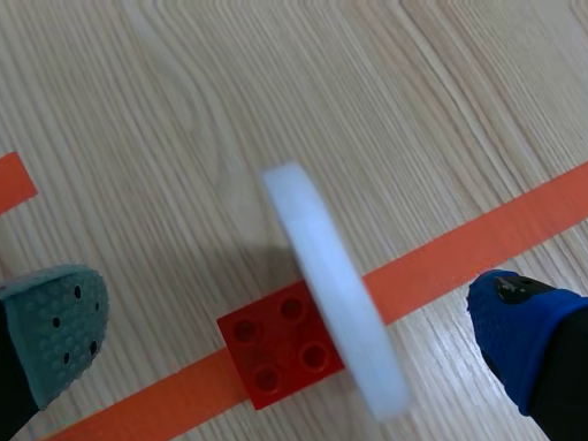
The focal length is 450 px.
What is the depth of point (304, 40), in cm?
18.6
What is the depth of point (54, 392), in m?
0.09
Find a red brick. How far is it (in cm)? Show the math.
Location: (279, 349)
Edges: (258, 301), (300, 389)
Span in the image = √((300 - 258)² + (389 - 301)²) = 98 px
Physical span ≈ 3.1 cm
Depth = focal length · physical span / span in the image = 450 · 3.1 / 98 = 14.2 cm
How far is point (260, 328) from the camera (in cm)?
14.3
